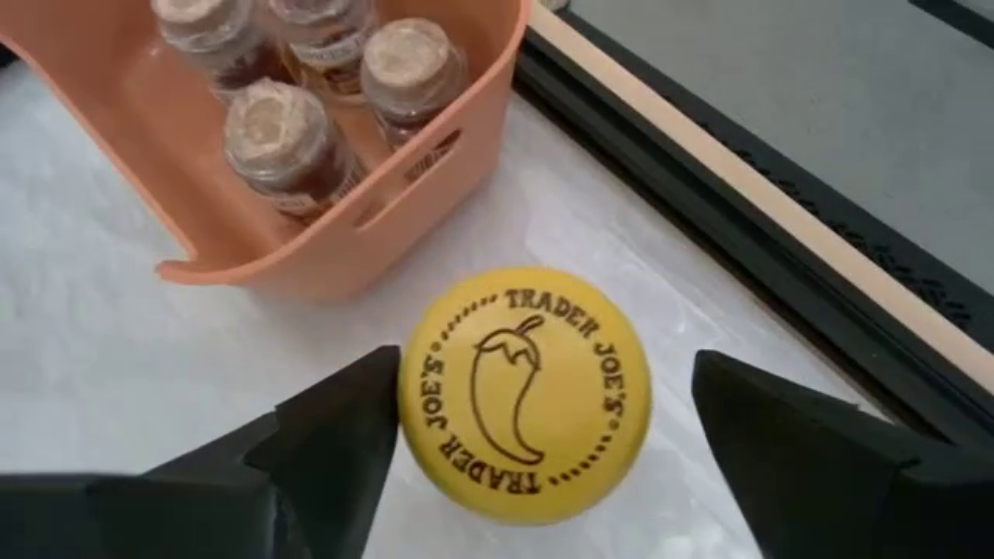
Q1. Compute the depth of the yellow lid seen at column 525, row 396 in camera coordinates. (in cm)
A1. 8.9

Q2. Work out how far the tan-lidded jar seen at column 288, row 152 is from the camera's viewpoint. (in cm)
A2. 17.0

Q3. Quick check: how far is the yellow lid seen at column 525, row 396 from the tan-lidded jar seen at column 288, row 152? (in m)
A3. 0.130

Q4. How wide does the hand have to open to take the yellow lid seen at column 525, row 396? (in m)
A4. 0.047

